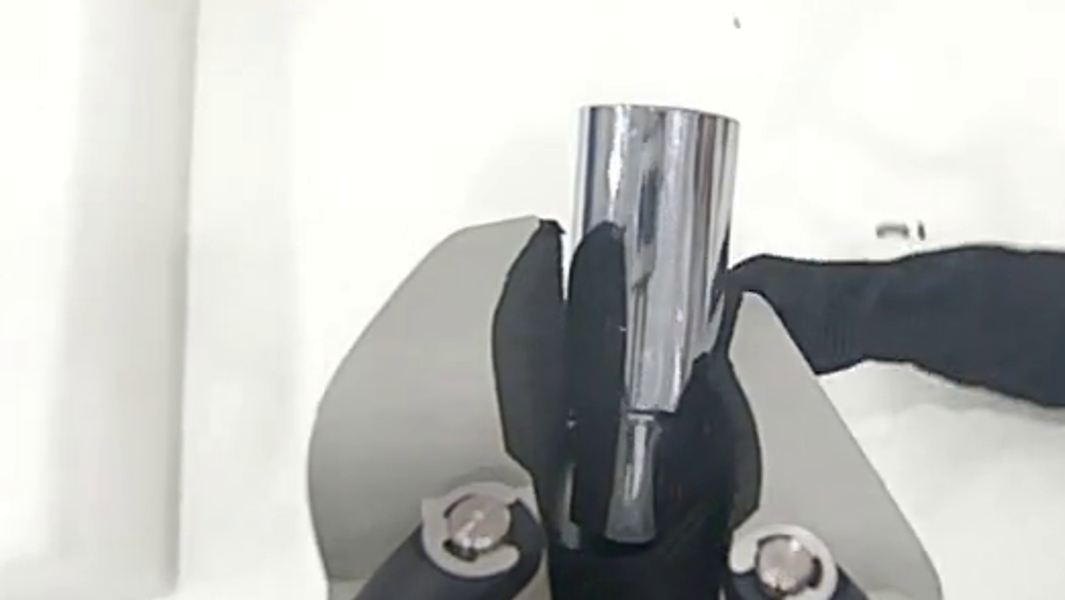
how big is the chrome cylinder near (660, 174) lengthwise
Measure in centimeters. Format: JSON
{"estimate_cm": 5.1}
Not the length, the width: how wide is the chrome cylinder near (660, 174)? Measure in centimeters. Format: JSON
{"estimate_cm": 1.7}
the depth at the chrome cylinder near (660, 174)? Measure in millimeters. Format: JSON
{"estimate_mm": 114}
